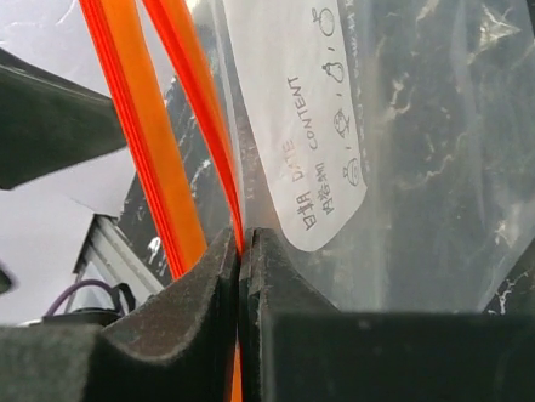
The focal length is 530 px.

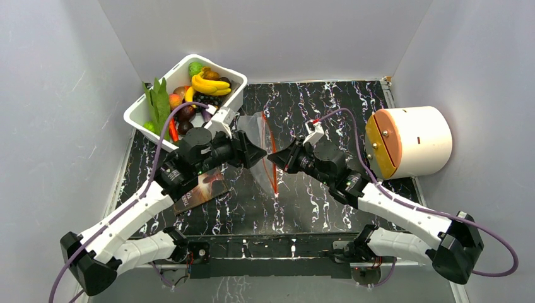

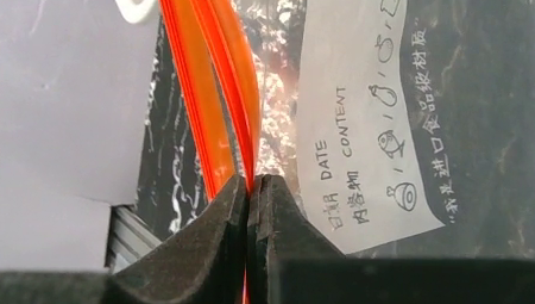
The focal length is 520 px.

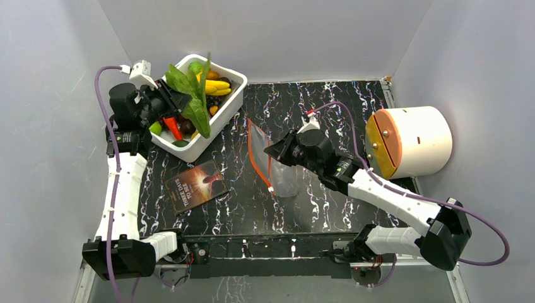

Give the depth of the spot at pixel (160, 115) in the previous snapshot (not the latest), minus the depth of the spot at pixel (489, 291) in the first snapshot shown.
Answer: 352 millimeters
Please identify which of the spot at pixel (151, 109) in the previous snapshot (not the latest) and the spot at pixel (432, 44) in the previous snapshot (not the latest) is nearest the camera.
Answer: The spot at pixel (432, 44) in the previous snapshot (not the latest)
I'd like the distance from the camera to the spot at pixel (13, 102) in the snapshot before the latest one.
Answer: 662 millimeters
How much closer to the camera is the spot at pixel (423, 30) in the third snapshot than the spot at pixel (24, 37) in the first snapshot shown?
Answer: 323 millimeters
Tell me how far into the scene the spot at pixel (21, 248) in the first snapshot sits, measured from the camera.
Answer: 741 millimeters
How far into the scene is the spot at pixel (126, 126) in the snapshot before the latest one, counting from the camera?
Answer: 759 millimeters
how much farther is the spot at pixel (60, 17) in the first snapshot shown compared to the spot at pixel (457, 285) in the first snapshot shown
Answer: 310 millimeters
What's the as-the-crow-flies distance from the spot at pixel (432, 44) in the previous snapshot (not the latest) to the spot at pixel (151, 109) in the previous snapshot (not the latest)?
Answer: 472 millimeters
